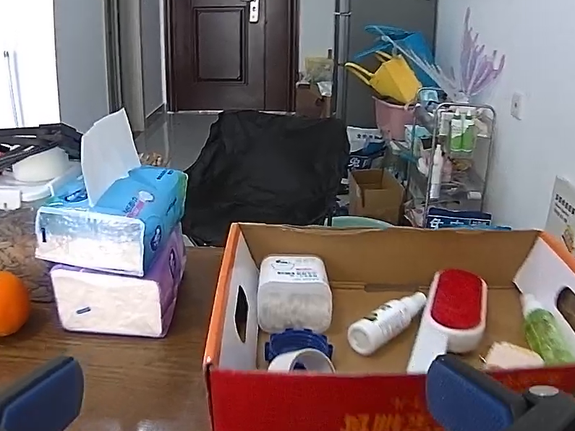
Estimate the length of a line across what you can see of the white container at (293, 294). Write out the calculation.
Physical size ≈ 6.6 cm
Edge pixels: (257, 294), (331, 294)
Apparent size = 331 − 257 = 74 px
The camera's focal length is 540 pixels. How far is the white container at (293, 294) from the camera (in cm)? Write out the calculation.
Distance = focal length × physical size / apparent size = 540 × 6.6 / 74 = 48.2 cm
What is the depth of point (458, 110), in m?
1.93
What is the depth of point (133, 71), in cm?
385.1
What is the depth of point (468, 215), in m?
1.97
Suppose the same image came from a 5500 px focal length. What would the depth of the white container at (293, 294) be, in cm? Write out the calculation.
Distance = focal length × physical size / apparent size = 5500 × 6.6 / 74 = 490.5 cm
